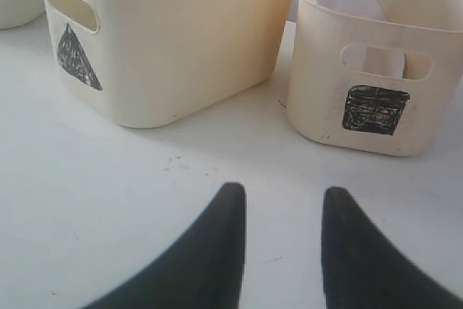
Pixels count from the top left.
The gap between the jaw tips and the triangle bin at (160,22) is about 11.4 in.
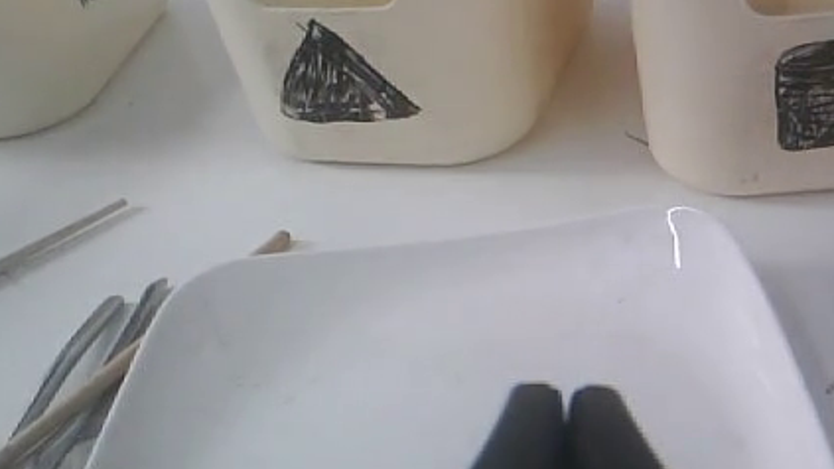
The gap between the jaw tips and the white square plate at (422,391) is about 8.6 in.
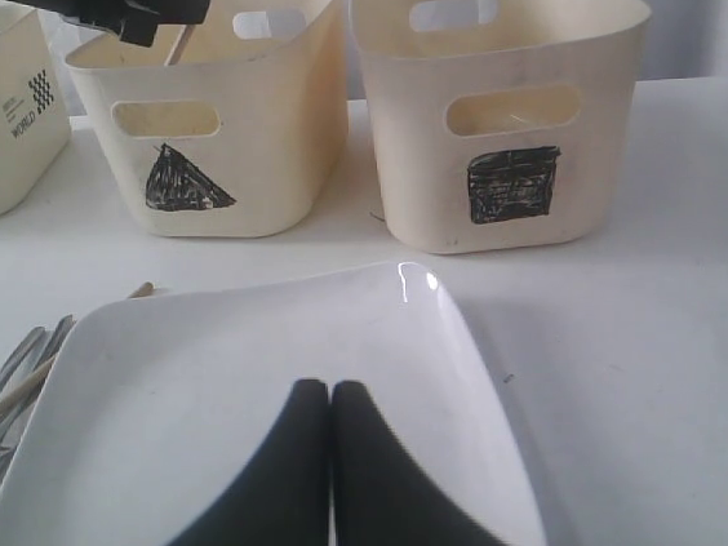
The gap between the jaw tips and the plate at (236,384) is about 8.7 in.
